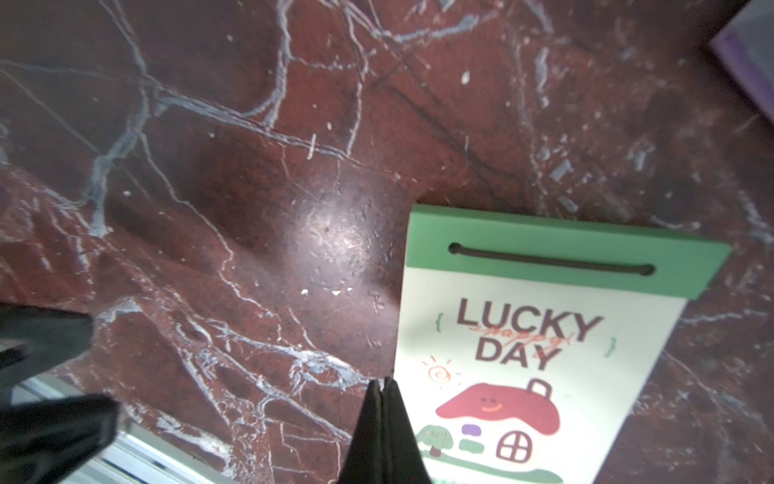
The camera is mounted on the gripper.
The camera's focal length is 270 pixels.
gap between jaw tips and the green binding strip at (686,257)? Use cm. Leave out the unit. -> 10.3
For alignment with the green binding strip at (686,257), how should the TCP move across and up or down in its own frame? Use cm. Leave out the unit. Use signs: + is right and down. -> 9.2, -4.6
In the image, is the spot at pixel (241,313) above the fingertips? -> yes
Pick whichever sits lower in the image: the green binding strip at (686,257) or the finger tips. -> the finger tips
